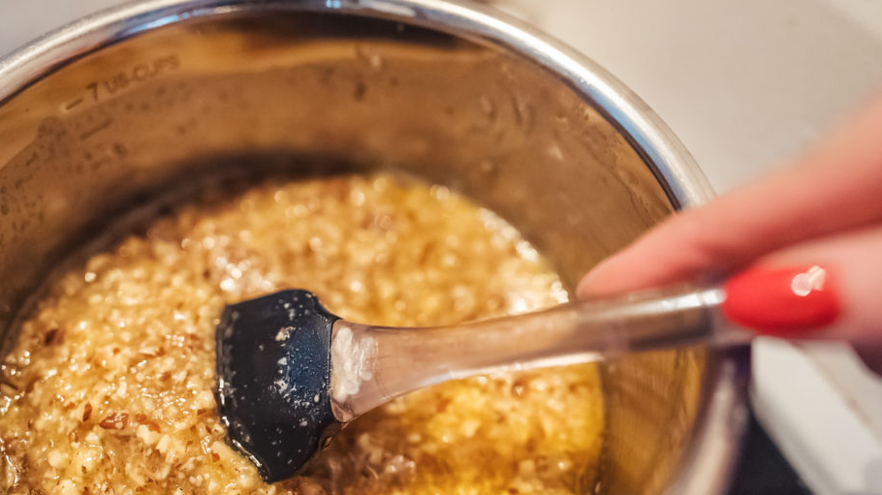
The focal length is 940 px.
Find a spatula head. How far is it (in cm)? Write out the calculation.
Location: (276, 381)
Edge pixels: (272, 293), (278, 480)
Span in pixels = sqrt((278 - 272)^2 + (480 - 293)^2) = 187 px
Physical span: about 4.2 cm
Depth = focal length * physical span / span in pixels = 940 * 4.2 / 187 = 21.1 cm
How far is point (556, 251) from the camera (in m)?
0.258
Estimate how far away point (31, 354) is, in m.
0.233
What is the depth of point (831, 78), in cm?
22.2
